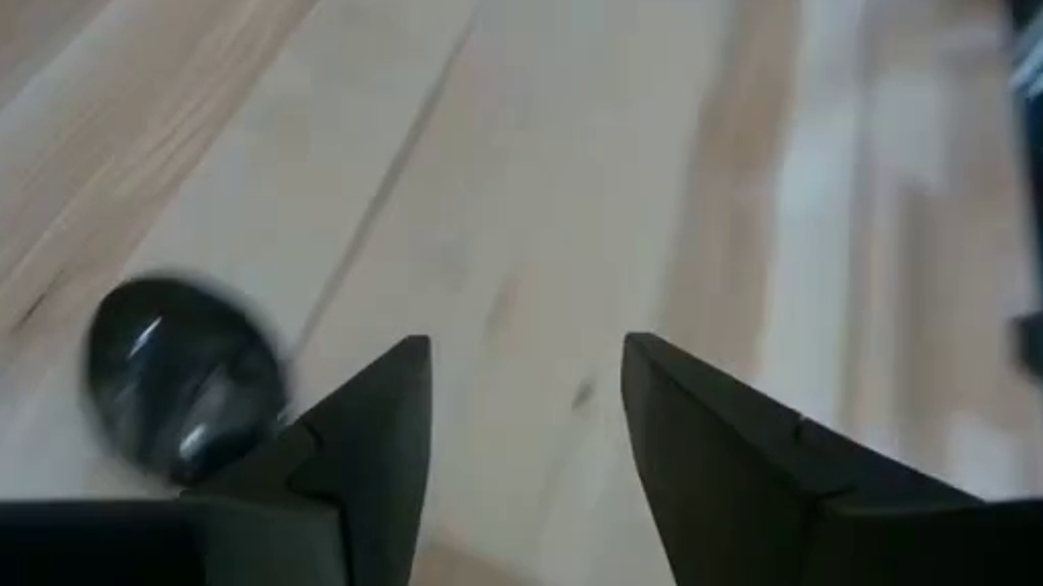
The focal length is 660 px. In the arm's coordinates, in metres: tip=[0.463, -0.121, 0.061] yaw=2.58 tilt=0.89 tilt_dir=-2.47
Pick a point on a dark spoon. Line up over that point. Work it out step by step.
Dark spoon: at (184, 378)
Spot straight below the gripper: (419, 435)
Offset right in the picture ≈ -0.056 m
Offset up in the picture ≈ 0.005 m
Picture right, in the arm's axes = (cos(yaw), sin(yaw)) = (cos(2.58), sin(2.58)) = (-0.846, 0.533)
Picture up, in the arm's axes = (-sin(yaw), cos(yaw)) = (-0.533, -0.846)
Move = offset right × picture right + offset up × picture up = -0.056 × (-0.846, 0.533) + 0.005 × (-0.533, -0.846) = (0.045, -0.034) m
Target = tip + move = (0.463, -0.121) + (0.045, -0.034) = (0.508, -0.155) m
Distance to move = √(0.045² + (-0.034)²) = 0.056 m
Lined up already (within 0.02 m)? 0.056 ≥ 0.02, so no
